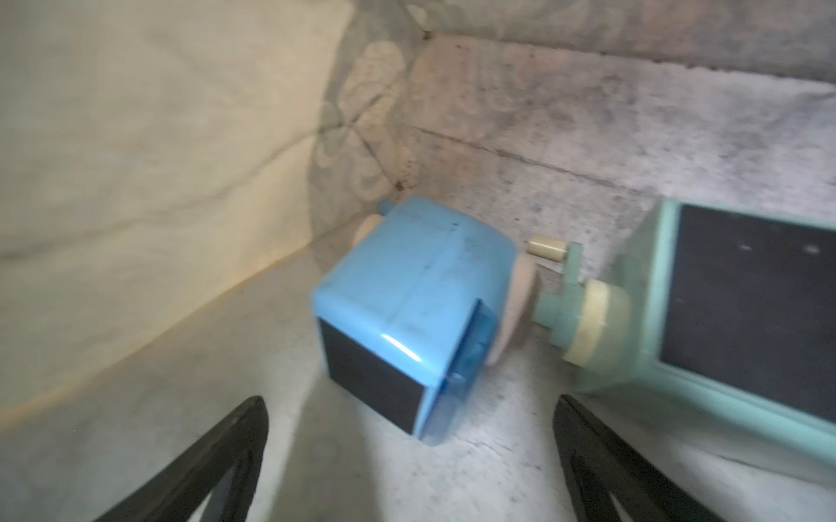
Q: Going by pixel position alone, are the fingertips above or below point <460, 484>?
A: above
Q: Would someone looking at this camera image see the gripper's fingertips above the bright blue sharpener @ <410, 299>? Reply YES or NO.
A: NO
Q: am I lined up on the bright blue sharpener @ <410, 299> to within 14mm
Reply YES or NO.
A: NO
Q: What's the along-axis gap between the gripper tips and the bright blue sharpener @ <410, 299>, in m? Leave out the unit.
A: 0.022
